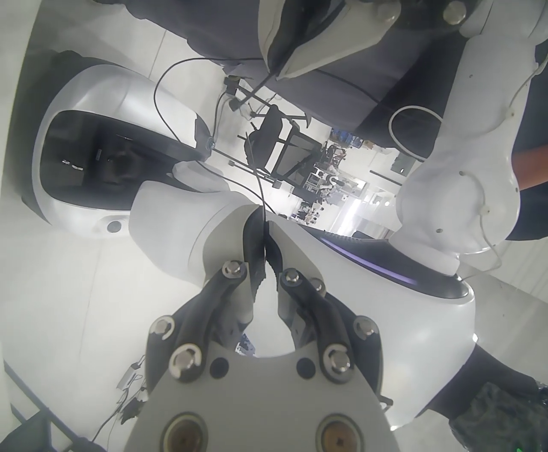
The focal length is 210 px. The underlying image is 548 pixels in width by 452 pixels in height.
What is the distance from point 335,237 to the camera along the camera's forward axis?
1.119 ft

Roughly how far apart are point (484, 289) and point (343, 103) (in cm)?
457.2

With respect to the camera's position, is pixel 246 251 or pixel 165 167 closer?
pixel 246 251

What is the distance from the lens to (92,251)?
111.0 cm

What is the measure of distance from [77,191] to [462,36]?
1001 mm

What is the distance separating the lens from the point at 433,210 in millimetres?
240

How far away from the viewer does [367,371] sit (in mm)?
63

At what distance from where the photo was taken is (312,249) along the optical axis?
301 millimetres

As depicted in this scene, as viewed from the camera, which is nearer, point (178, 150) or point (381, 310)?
point (381, 310)

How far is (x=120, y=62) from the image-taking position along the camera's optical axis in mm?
718

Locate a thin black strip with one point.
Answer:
(257,179)

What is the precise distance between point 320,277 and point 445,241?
0.24 metres

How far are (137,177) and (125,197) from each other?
0.297 ft

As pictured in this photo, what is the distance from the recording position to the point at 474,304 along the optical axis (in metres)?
0.25

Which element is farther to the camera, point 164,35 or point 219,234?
point 164,35

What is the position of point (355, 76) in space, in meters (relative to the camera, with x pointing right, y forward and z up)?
(0.171, 0.376, 0.285)

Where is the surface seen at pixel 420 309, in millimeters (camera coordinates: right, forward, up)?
(174, 224, -95)

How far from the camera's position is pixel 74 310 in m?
1.18
